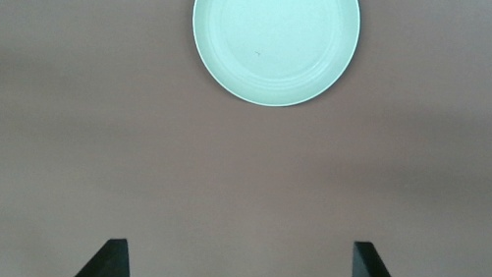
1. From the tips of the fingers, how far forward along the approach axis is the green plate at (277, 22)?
38.6 cm
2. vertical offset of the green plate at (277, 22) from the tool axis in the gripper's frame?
up 14.1 cm
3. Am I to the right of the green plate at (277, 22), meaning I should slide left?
nope
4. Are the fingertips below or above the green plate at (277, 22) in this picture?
below
